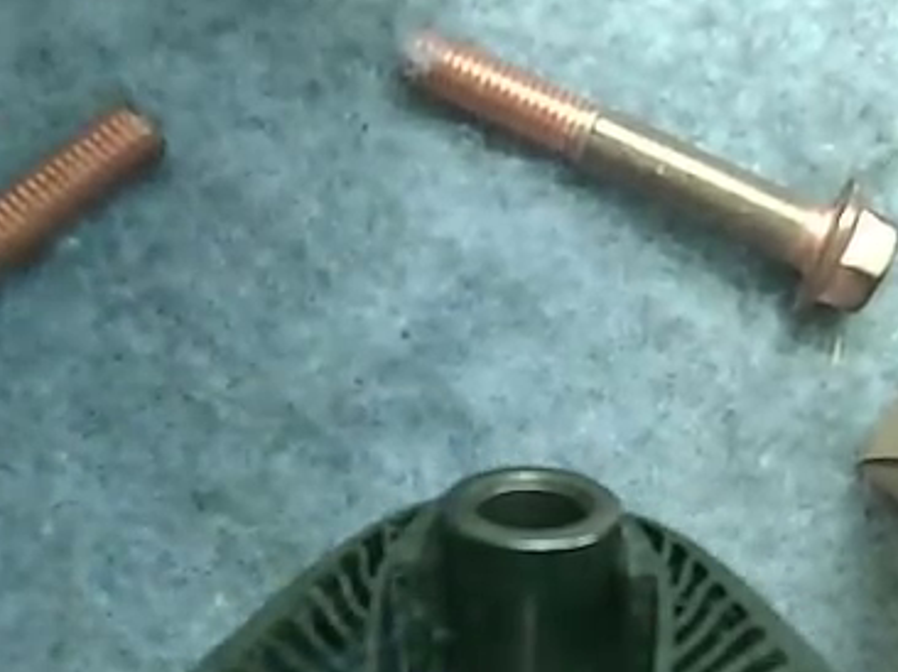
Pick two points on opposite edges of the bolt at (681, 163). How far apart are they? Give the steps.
True span ≈ 7.1 cm
Opposite edges: (444, 37), (887, 274)
Span in the image = √((887 - 444)² + (274 - 37)²) = 502 px
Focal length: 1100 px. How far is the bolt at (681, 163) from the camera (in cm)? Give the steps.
Distance = focal length × true span / span in the image = 1100 × 7.1 / 502 = 15.6 cm
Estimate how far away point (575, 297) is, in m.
0.16
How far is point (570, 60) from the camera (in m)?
0.17
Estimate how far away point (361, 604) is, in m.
0.11
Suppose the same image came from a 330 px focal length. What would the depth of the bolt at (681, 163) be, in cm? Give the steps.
Distance = focal length × true span / span in the image = 330 × 7.1 / 502 = 4.7 cm
